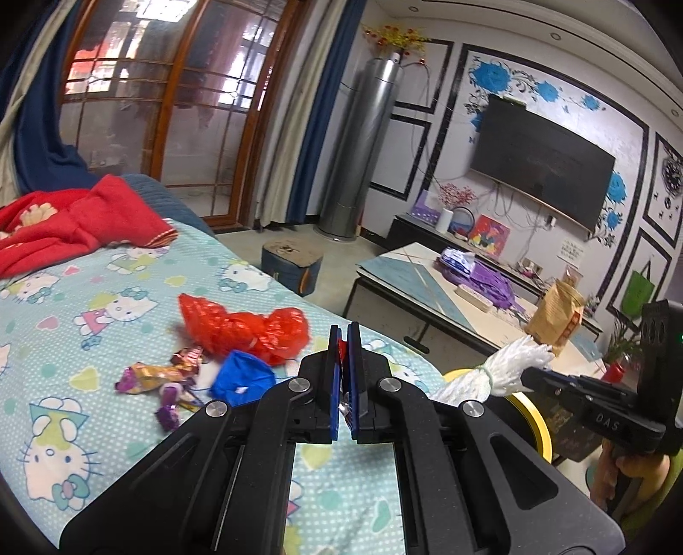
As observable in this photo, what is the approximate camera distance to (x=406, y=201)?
7.900 feet

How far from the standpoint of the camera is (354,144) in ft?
7.095

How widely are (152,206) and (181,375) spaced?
0.888 m

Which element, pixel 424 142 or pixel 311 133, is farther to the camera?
pixel 424 142

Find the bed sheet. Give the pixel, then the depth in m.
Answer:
(127, 265), 0.327 m

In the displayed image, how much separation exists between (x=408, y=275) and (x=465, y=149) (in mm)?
1693

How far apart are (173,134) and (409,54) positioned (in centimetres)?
234.5

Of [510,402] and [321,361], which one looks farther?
[510,402]

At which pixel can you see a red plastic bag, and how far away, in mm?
(247, 328), 239 mm

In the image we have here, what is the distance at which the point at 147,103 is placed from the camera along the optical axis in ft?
3.413

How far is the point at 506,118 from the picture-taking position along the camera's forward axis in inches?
63.66

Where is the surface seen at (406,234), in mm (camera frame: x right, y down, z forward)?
(509, -296, 2029)

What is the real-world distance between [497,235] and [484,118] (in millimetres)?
1028

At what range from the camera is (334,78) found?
174.5cm

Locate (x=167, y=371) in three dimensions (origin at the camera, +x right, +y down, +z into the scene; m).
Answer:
(-0.150, 0.086, 0.179)

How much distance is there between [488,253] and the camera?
1931 mm

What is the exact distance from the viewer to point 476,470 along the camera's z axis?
0.045 metres

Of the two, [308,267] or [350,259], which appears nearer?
[308,267]

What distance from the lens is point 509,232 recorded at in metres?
1.900
